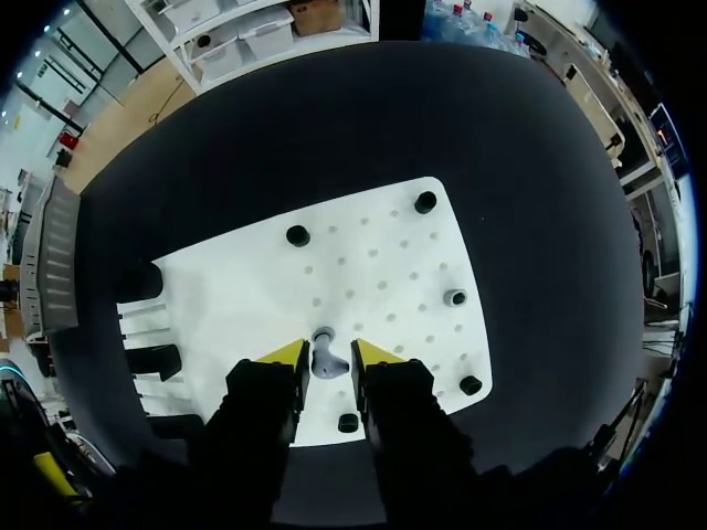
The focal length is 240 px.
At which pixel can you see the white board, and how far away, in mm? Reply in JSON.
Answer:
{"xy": [366, 254], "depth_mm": 138}

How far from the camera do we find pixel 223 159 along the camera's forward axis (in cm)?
16.4

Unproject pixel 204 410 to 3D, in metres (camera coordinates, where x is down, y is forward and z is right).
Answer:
(0.117, 0.128, -0.103)

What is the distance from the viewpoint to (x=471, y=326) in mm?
126

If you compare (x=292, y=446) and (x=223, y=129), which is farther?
(x=223, y=129)

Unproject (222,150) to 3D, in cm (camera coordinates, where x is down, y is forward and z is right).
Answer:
(-9.1, 16.5, -9.9)

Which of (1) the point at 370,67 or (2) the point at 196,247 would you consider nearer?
(2) the point at 196,247

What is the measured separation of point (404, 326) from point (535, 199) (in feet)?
0.504

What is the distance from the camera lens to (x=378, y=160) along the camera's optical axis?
152 millimetres

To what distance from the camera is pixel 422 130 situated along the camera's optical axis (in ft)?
0.505

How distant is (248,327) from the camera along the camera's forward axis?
136 mm

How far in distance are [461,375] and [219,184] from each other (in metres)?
0.221

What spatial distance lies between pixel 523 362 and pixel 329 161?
209 millimetres

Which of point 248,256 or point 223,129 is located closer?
point 248,256

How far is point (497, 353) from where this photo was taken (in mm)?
126

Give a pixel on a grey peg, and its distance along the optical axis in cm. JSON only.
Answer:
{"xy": [454, 297], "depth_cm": 12.3}

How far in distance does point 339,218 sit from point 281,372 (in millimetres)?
95

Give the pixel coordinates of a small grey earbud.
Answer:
[323, 357]

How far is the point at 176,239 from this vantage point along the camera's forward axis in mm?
156

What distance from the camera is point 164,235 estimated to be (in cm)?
15.8
